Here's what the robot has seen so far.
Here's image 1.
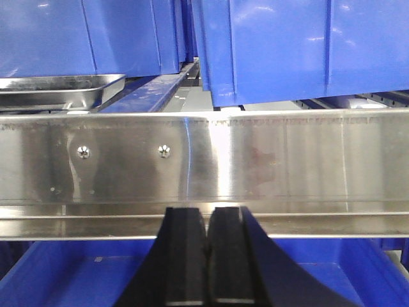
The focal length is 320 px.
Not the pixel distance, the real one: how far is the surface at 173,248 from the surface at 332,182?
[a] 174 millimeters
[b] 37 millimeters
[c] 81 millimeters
[a]
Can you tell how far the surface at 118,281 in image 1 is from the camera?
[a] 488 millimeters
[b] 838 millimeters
[b]
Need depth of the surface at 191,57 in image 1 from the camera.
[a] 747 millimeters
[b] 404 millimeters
[a]
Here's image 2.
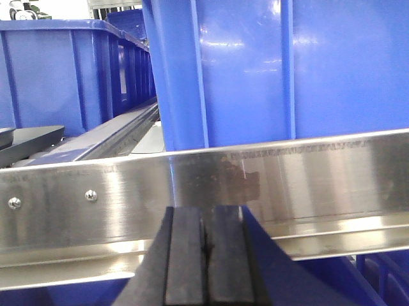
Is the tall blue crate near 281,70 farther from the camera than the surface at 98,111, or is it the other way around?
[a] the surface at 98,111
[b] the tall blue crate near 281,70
[a]
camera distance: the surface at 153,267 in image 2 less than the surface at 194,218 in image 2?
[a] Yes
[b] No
[a]
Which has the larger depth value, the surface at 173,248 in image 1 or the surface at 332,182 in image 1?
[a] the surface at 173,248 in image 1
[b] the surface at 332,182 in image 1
[b]
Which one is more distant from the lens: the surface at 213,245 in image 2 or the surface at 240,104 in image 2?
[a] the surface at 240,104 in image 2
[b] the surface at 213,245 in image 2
[a]
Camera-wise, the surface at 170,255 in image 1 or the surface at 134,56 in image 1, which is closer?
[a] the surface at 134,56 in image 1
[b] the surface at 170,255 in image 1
[b]
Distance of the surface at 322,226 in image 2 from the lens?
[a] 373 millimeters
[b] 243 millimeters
[b]
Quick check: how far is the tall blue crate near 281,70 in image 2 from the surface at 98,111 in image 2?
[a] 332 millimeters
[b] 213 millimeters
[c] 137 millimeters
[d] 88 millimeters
[a]
